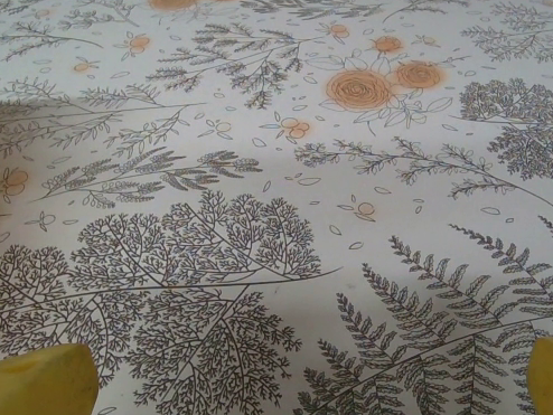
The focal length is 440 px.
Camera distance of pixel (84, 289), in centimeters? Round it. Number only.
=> 19
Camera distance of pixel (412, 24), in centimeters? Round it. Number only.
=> 31
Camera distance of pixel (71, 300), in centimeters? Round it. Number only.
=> 18
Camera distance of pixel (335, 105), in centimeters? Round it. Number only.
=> 25
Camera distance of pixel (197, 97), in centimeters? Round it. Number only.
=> 26
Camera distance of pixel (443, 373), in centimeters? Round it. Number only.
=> 16
